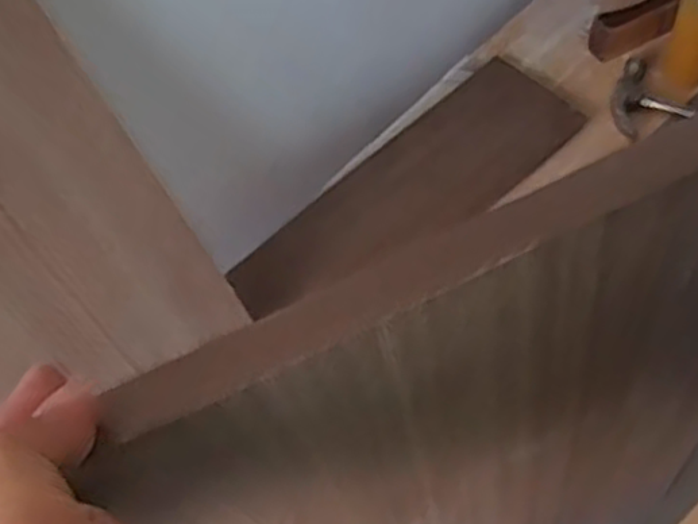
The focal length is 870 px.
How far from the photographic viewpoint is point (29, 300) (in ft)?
2.300

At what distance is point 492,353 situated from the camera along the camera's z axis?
1.058 ft

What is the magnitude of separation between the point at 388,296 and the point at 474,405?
0.113 metres

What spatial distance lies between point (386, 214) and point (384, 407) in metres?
0.598

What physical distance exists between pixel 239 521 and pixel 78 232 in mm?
424

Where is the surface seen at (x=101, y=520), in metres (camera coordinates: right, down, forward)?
(-0.064, 0.068, 0.228)

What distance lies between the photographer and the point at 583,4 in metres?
1.053

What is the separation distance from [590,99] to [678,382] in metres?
0.557

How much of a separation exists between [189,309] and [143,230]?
3.51 inches

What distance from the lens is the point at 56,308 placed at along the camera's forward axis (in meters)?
0.716

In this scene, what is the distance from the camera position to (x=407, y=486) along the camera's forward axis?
1.320ft

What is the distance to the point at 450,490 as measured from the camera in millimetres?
436

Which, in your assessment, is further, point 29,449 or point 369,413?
point 369,413

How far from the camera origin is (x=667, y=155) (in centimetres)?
28.2

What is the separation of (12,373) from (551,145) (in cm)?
57.7

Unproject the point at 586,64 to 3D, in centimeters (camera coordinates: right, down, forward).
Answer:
(27.5, -22.6, 100.7)

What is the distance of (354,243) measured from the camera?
86.8cm

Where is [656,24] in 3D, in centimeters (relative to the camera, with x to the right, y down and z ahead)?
(34.1, -26.0, 96.2)

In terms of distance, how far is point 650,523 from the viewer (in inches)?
29.25
